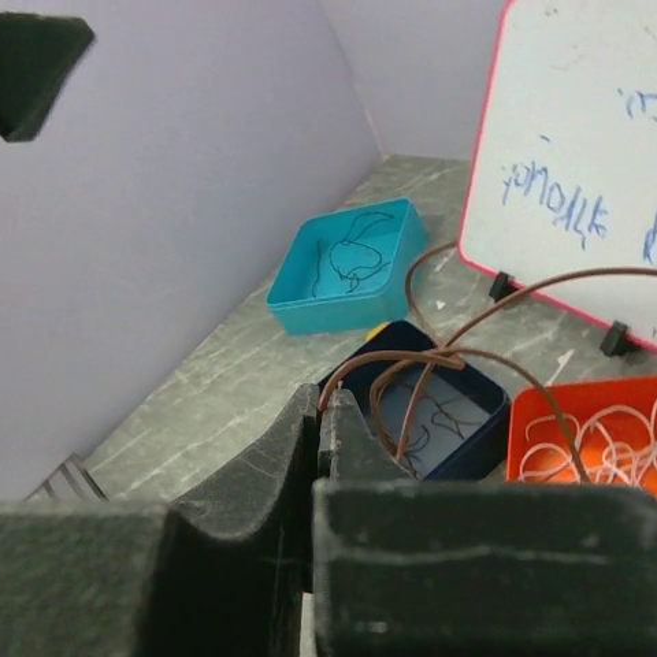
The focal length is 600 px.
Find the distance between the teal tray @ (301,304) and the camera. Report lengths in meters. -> Roughly 0.760 m
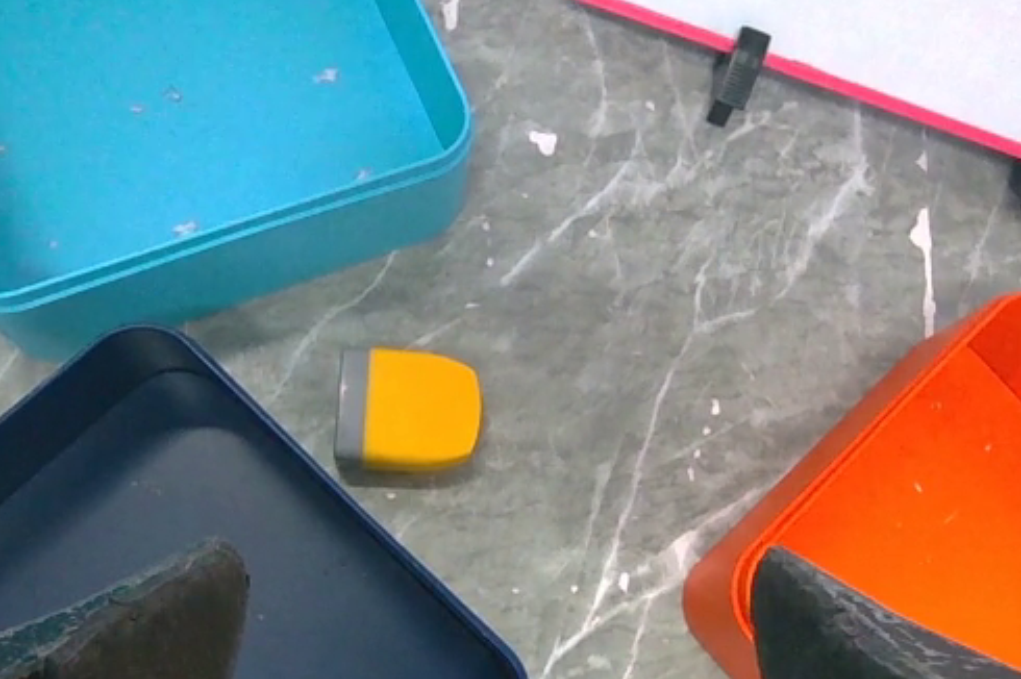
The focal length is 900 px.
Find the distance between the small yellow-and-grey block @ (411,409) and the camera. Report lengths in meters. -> Roughly 0.328 m
